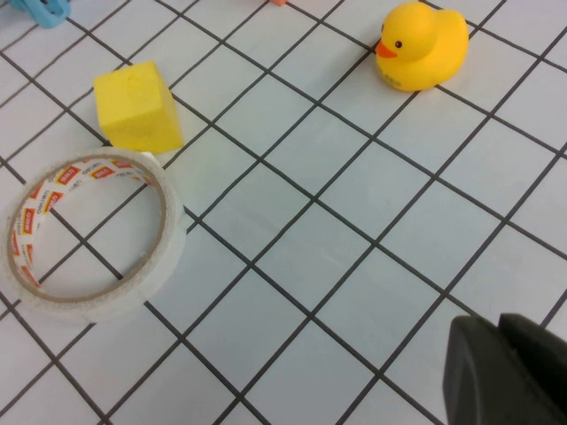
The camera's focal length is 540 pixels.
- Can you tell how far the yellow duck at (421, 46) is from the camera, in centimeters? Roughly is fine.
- Close to 27 cm.
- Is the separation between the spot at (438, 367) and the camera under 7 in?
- Nope
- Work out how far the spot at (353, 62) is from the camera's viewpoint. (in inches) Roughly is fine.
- Close to 12 in.
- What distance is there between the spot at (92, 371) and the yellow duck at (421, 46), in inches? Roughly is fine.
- ~9 in
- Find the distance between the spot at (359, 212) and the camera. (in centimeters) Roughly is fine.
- The camera is 27 cm from the spot at (359, 212).
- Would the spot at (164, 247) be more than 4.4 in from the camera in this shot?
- Yep
